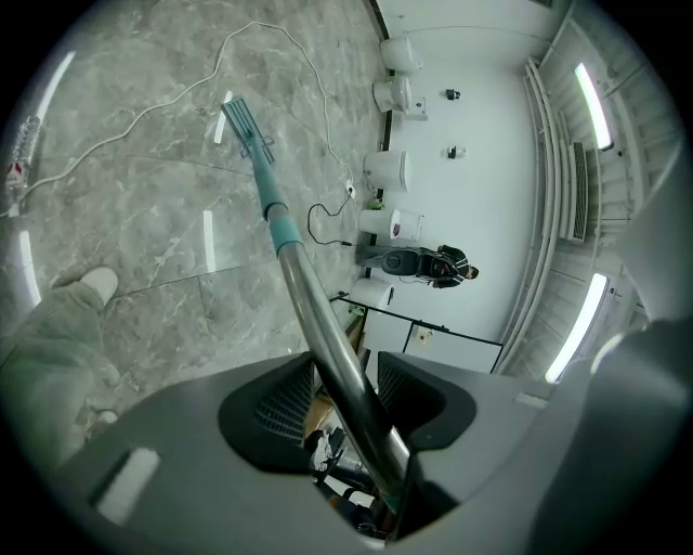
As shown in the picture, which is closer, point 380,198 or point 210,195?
point 210,195

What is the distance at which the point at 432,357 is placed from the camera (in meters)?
1.304

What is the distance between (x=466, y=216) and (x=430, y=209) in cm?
54.3

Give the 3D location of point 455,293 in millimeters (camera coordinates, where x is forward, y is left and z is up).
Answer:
(2271, -1724, -279)

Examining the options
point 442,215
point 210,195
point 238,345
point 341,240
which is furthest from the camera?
point 442,215

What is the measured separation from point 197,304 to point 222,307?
4.65 inches

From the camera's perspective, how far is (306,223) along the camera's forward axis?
1.039 metres

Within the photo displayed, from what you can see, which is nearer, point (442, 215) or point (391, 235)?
point (391, 235)

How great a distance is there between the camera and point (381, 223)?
184.6cm

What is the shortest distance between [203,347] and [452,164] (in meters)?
3.243

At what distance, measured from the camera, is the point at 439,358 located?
1.281m

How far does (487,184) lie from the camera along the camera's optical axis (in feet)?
5.729

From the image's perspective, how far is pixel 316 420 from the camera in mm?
1466

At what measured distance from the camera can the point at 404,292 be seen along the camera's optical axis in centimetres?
260.2

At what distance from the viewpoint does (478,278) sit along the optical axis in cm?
209.0

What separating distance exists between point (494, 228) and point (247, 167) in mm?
2908

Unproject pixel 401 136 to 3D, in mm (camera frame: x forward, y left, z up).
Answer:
(2071, -896, 2234)
